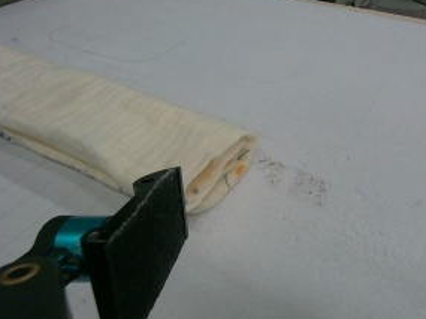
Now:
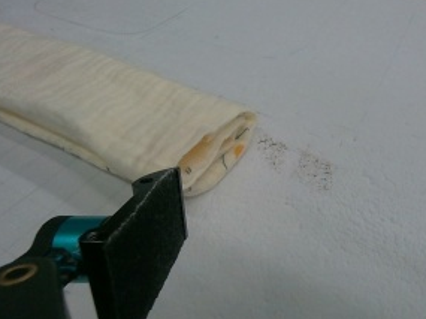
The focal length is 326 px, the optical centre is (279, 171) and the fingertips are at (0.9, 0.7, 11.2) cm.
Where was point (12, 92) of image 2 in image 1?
[35, 120]
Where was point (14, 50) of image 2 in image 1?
[34, 78]
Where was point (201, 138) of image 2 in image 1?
[207, 163]
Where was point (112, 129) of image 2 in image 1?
[128, 155]
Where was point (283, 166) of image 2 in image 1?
[280, 184]
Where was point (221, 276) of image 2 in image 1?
[223, 285]
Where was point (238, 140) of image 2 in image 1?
[239, 160]
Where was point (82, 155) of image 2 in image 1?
[97, 176]
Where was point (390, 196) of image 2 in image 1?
[380, 211]
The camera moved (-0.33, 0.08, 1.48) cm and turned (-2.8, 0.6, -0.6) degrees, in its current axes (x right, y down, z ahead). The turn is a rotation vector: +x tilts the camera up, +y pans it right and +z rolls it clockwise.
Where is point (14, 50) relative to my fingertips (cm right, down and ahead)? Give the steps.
Match in image 1: (34, 78)
Lens distortion: small
With the camera's turn undone = (34, 78) rotated by (2.8, -0.6, 0.6) degrees = (26, 57)
Shift in x = 26 − 14 = 12 px
Pixels from centre = 26 − 279 = -253 px
Depth = (focal length × move right − pixels from centre × move ahead) / shift = (326 × (-0.33) − (-253) × 1.48) / 12 = (-107.58 − (-374.44)) / 12 = 266.86 / 12 = 22.2 cm
Right of the camera ≈ -18.2 cm
Down from the camera ≈ -8.4 cm
Offset = (right, down, depth) − fingertips = (-18.2, -8.4, 22.2) − (0.9, 0.7, 11.2) = (-19.1, -9.1, 11.0) cm
Between the fingers? no
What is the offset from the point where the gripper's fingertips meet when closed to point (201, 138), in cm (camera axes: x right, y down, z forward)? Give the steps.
Match in image 1: (207, 163)
Lens distortion: small
With the camera's turn undone = (207, 163) rotated by (2.8, -0.6, 0.6) degrees = (203, 146)
Shift in y = 146 − 138 = 8 px, too small to triangulate
Depth by eye ≈ 16.1 cm
Right of the camera = (x − centre x) × depth / focal length = (201 − 279) × 16.1 / 326 = -3.9 cm
Down from the camera = (y − centre y) × depth / focal length = (138 − 171) × 16.1 / 326 = -1.6 cm
Offset = (right, down, depth) − fingertips = (-3.9, -1.6, 16.1) − (0.9, 0.7, 11.2) = (-4.8, -2.3, 4.9) cm
Between the fingers? no
